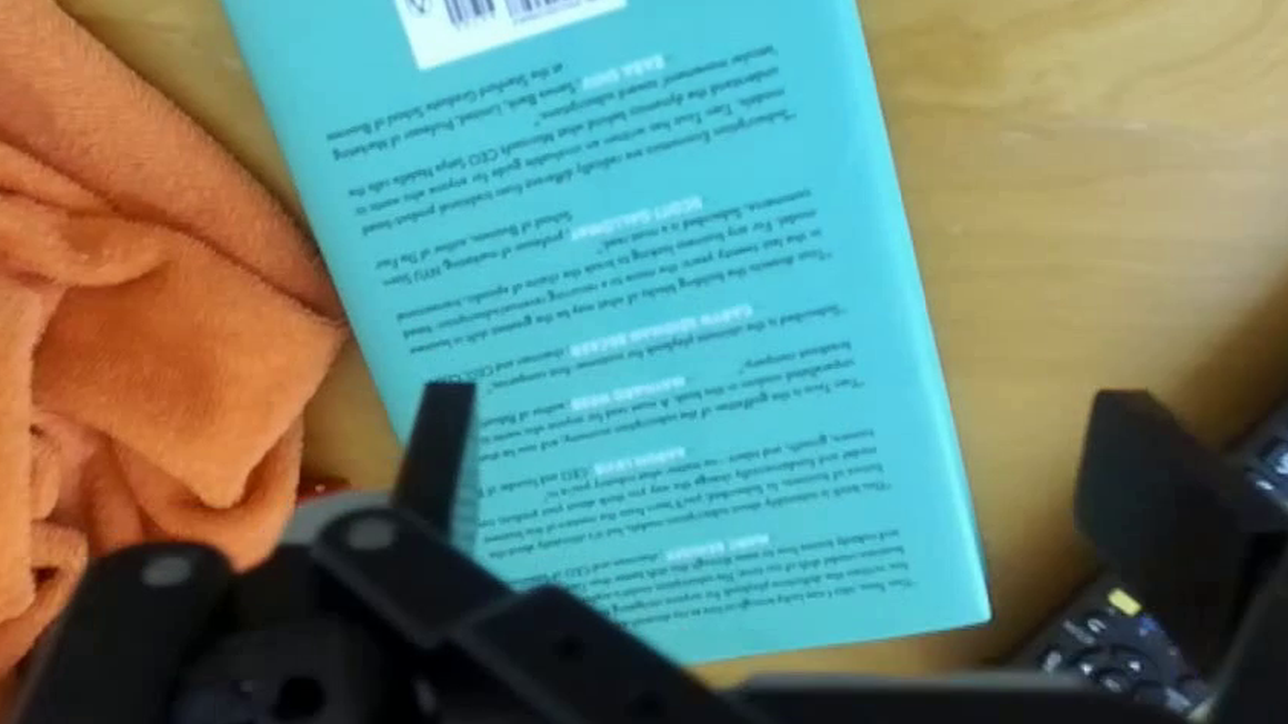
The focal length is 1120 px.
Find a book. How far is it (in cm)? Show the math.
Position in the image: (562, 65)
Endpoints: (375, 382), (899, 192)
Size in pixels = sqrt((899 - 375)^2 + (382 - 192)^2) = 557 px
Real size: about 15.7 cm
Depth = focal length * real size / size in pixels = 1120 * 15.7 / 557 = 31.6 cm
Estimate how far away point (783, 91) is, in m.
0.281
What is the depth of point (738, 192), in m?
0.293
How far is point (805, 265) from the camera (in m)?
0.296
